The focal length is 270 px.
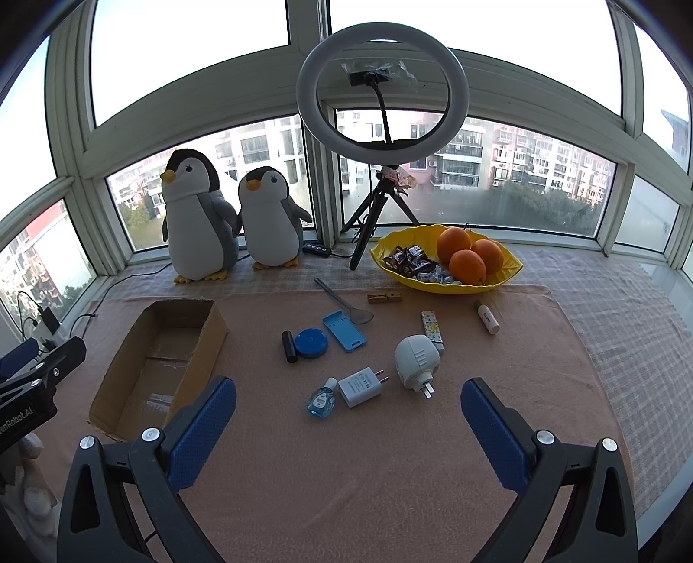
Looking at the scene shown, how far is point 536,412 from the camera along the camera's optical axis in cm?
28.0

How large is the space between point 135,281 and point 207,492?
64.0 centimetres

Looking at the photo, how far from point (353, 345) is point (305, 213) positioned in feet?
0.948

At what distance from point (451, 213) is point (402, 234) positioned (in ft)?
0.576

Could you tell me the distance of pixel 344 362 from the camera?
379mm

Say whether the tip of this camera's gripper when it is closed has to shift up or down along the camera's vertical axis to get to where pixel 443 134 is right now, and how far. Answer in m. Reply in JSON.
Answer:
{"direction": "up", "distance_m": 0.303}

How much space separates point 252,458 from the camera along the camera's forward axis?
27.3cm

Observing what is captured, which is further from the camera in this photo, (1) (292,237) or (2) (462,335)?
(1) (292,237)

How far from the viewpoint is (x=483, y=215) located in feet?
2.006

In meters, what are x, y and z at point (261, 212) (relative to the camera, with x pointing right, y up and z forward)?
(-0.169, 0.174, 0.492)

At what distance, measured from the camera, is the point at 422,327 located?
41.9 cm

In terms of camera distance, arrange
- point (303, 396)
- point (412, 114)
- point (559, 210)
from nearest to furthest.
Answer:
point (303, 396)
point (412, 114)
point (559, 210)

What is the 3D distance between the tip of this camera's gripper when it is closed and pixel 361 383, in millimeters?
209

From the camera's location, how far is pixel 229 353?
1.311 ft

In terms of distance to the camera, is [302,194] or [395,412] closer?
[395,412]

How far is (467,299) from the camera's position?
0.459 m

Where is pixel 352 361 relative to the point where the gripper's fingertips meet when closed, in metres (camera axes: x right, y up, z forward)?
(0.006, -0.051, 0.251)

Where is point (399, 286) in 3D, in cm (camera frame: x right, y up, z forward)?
(9.9, 2.7, 50.1)

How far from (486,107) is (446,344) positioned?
48.3 cm

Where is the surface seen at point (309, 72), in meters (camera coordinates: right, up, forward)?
(-0.052, 0.314, 0.267)

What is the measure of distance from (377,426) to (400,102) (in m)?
0.553

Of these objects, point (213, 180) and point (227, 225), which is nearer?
point (213, 180)

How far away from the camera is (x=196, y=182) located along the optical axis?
0.450 metres

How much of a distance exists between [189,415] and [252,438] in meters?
0.265

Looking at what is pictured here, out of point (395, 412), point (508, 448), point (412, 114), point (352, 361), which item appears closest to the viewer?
point (508, 448)

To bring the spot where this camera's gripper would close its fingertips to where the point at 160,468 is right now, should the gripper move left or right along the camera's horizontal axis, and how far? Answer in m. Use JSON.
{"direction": "left", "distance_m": 0.053}

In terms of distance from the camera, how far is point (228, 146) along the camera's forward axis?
0.495 meters
